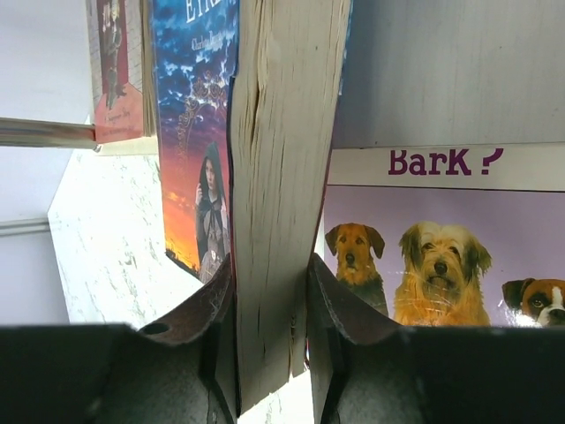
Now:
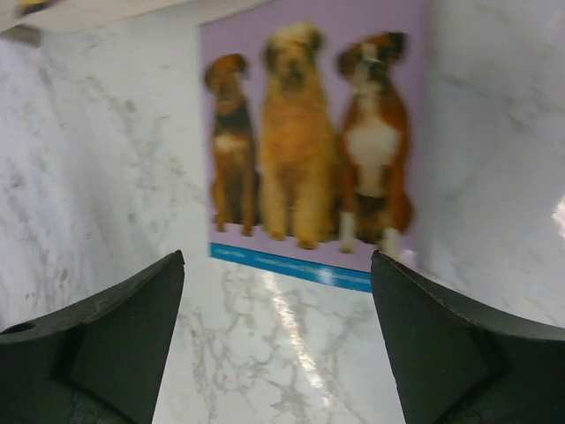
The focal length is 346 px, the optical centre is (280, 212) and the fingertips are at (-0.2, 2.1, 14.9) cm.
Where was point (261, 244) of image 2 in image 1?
out of view
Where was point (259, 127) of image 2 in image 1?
[391, 313]
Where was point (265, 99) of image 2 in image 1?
[400, 286]
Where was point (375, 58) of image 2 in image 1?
[561, 306]
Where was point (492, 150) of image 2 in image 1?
out of view
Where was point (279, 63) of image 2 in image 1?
[425, 259]
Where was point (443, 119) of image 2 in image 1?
out of view
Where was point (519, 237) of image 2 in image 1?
out of view
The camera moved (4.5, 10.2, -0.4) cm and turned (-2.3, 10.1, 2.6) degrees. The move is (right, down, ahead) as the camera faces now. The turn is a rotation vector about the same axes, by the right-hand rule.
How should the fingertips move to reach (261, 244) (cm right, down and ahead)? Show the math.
In image 1: out of view, so can't triangulate
Estimated depth: about 22.8 cm
Right of the camera = (x - centre x) * depth / focal length = (261 - 280) * 22.8 / 346 = -1.3 cm
Down from the camera = (y - centre y) * depth / focal length = (244 - 212) * 22.8 / 346 = 2.1 cm
Offset = (right, down, depth) - fingertips = (-1.3, 2.1, 22.8) - (-0.2, 2.1, 14.9) = (-1.1, 0.0, 7.9) cm
If I closed now, would that point be between the fingertips? no
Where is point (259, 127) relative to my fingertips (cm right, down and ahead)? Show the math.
In image 1: (391, 313)
Lens distortion: small
With the camera's turn undone = (391, 313) rotated by (2.3, -10.1, -2.6) degrees = (330, 291)
Disparity in y = 291 - 127 = 164 px
Pixels from centre = 291 - 212 = 79 px
Depth = (focal length * move down - pixels from centre * move ahead) / disparity = (346 * 10.2 - 79 * (-0.4)) / 164 = (3529.2 - (-31.6)) / 164 = 3560.8 / 164 = 21.7 cm
Right of the camera = (x - centre x) * depth / focal length = (259 - 280) * 21.7 / 346 = -1.3 cm
Down from the camera = (y - centre y) * depth / focal length = (127 - 212) * 21.7 / 346 = -5.3 cm
Offset = (right, down, depth) - fingertips = (-1.3, -5.3, 21.7) - (-0.2, 2.1, 14.9) = (-1.1, -7.4, 6.8) cm
If I closed now, would that point be between the fingertips? no
